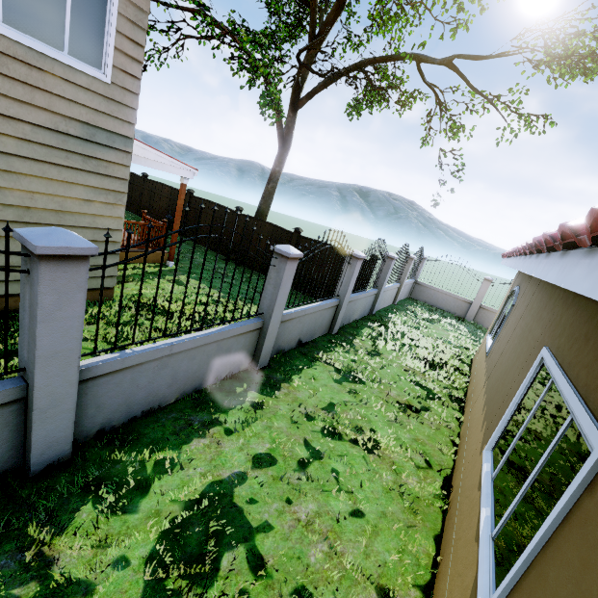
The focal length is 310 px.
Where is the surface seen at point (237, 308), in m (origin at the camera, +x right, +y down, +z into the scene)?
(-1.68, 0.25, 8.41)

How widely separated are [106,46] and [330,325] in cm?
723

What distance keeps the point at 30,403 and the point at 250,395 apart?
290 centimetres

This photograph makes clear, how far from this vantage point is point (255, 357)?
584 centimetres

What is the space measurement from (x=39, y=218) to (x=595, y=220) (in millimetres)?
6789

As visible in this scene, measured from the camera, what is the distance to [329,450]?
445cm

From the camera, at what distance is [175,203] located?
14.8 m

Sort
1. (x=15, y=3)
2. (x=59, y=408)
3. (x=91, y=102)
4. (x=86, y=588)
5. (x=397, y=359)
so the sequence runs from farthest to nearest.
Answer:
1. (x=397, y=359)
2. (x=91, y=102)
3. (x=15, y=3)
4. (x=59, y=408)
5. (x=86, y=588)

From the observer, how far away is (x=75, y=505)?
282 cm

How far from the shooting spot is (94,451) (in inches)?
135

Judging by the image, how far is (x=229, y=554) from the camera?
2863 millimetres

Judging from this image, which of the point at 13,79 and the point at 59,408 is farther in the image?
the point at 13,79

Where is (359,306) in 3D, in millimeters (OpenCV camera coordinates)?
(2009, 246, 10213)

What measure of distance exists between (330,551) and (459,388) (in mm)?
5795

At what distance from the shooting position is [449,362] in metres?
9.22

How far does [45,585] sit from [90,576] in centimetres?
28

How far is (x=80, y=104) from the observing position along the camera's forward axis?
4.96m

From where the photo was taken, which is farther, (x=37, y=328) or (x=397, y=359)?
(x=397, y=359)

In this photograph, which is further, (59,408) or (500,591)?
(59,408)

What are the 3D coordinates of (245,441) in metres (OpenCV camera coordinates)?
(-0.73, 1.91, 4.16)

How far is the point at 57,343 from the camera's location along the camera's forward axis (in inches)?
106

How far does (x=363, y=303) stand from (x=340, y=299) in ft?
7.59

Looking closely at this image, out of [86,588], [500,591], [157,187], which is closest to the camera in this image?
[500,591]
